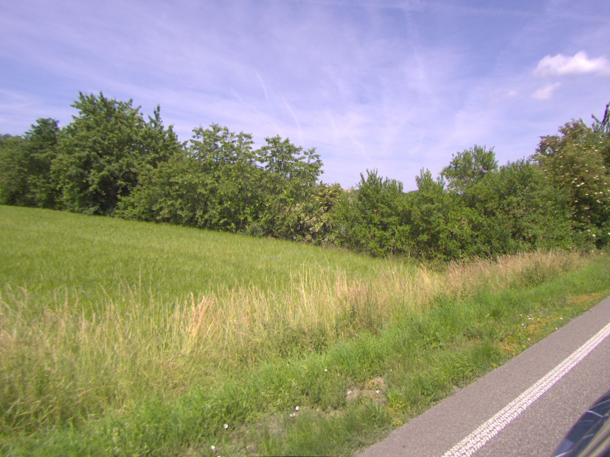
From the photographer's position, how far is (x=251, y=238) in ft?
67.1

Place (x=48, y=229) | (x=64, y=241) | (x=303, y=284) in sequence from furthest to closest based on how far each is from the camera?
(x=48, y=229), (x=64, y=241), (x=303, y=284)

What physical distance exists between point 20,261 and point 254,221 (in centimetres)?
1329

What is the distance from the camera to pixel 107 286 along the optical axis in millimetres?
8671

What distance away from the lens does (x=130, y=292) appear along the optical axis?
833 centimetres

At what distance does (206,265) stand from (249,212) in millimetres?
10134

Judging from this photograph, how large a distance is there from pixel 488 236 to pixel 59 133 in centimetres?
3062

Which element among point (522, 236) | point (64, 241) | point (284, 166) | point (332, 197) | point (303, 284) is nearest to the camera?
point (303, 284)

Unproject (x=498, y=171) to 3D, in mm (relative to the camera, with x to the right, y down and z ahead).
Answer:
(9632, -2752, 19140)

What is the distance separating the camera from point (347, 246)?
21282 mm

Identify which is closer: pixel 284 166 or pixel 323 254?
pixel 323 254

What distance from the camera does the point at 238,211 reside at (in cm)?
2251

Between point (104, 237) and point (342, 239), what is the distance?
40.6ft

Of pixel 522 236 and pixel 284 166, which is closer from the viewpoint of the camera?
pixel 522 236

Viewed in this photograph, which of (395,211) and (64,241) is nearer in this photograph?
(64,241)

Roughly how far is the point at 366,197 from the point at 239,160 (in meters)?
7.42

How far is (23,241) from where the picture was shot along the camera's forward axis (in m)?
14.4

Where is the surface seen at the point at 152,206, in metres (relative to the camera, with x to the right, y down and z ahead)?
(-10.17, -1.43, 24.93)

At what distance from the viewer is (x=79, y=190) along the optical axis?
27.4 meters

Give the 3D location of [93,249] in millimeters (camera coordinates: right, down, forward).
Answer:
(-7684, 743, 13528)

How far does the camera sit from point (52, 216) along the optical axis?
24.5 m

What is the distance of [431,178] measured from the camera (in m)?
19.5

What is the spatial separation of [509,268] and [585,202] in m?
11.1
